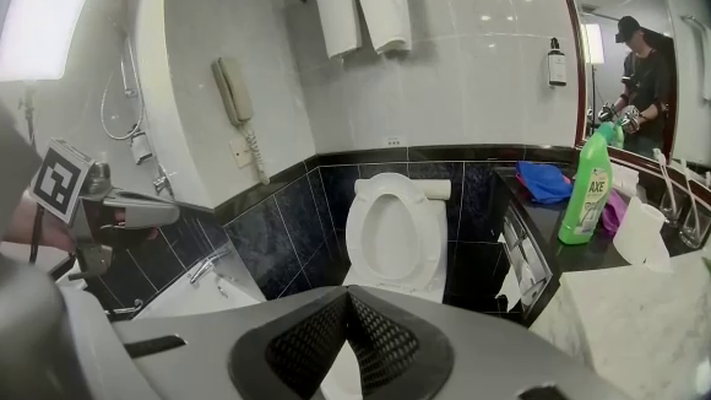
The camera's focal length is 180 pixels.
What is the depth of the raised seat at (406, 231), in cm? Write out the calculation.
Physical size: about 34.2 cm
Endpoints: (346, 231), (440, 231)
Size in the image = 440 - 346 = 94 px
Depth = focal length * physical size / size in the image = 180 * 34.2 / 94 = 65.5 cm
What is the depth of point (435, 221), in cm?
56.8
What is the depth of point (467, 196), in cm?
72.6
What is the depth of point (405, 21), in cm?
47.7
